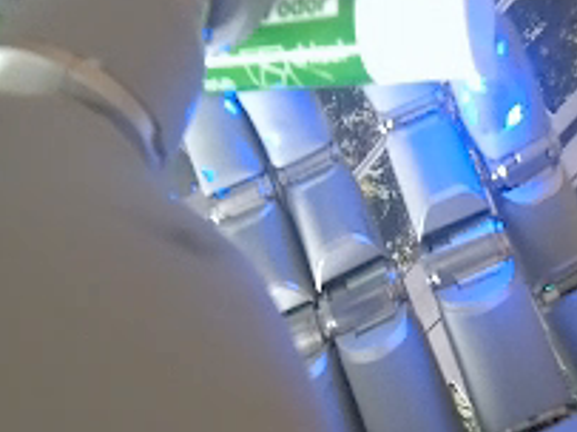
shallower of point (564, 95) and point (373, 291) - Point (373, 291).
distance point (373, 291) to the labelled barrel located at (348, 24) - 2.0 inches.
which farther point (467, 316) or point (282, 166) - Point (282, 166).
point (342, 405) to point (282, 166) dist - 2.0 inches.
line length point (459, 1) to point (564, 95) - 18.9 inches.
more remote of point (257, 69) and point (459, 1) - Point (257, 69).
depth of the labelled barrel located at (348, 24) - 4.8 inches.
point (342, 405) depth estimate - 5.1 inches.
